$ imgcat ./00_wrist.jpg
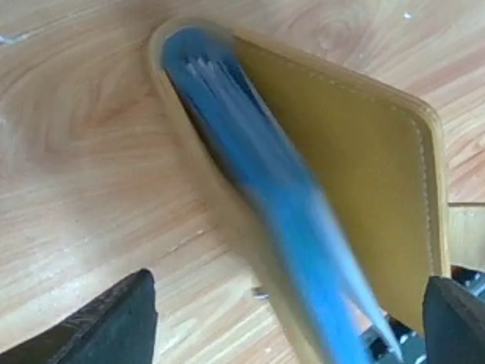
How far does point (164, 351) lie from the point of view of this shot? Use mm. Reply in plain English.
Point (164, 351) has a depth from the camera of 232mm.
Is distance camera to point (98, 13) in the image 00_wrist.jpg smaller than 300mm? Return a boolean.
true
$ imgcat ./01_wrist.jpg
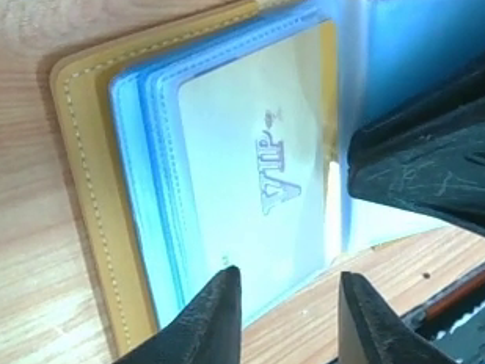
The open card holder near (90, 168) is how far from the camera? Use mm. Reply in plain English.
As far as I can tell, the open card holder near (90, 168) is 171mm from the camera.
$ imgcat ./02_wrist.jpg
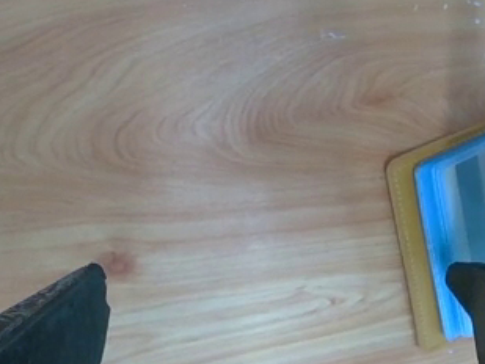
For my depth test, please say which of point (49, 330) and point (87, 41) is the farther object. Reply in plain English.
Of the two, point (49, 330) and point (87, 41), the farther is point (87, 41).
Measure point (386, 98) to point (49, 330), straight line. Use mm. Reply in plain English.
The distance separating point (386, 98) and point (49, 330) is roughly 204mm.
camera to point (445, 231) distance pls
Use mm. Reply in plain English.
Along the camera's viewing axis, point (445, 231) is 302mm out.
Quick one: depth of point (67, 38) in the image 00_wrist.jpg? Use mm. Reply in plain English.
Point (67, 38) in the image 00_wrist.jpg appears at a camera distance of 159mm.
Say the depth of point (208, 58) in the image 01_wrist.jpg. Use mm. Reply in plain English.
Point (208, 58) in the image 01_wrist.jpg appears at a camera distance of 172mm.
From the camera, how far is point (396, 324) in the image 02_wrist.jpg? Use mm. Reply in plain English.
In camera coordinates, point (396, 324) in the image 02_wrist.jpg has a depth of 320mm.
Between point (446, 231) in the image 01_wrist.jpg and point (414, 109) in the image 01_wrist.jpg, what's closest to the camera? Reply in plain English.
The nearer to the camera, of point (446, 231) in the image 01_wrist.jpg and point (414, 109) in the image 01_wrist.jpg, is point (414, 109) in the image 01_wrist.jpg.
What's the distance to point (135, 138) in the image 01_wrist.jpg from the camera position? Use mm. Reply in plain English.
Seen from the camera, point (135, 138) in the image 01_wrist.jpg lies at a depth of 169mm.
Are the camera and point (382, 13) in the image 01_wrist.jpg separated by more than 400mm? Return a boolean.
false
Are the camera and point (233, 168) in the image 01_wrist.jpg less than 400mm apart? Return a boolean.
true
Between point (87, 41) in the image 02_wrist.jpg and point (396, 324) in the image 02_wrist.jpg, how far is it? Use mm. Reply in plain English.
Measured point to point, point (396, 324) in the image 02_wrist.jpg and point (87, 41) in the image 02_wrist.jpg are 190mm apart.
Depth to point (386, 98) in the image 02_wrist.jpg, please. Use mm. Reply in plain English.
Point (386, 98) in the image 02_wrist.jpg sits 287mm from the camera.
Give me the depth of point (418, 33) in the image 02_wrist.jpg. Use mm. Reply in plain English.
In camera coordinates, point (418, 33) in the image 02_wrist.jpg has a depth of 284mm.
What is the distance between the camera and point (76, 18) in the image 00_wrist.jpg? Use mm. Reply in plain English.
In camera coordinates, point (76, 18) in the image 00_wrist.jpg has a depth of 158mm.
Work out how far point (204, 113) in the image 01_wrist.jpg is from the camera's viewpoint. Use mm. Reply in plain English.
The camera is separated from point (204, 113) in the image 01_wrist.jpg by 178mm.
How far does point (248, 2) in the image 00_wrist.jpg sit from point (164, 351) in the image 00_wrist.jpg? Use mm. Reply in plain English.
Measured in 3D, the distance from point (164, 351) in the image 00_wrist.jpg to point (248, 2) in the image 00_wrist.jpg is 119mm.
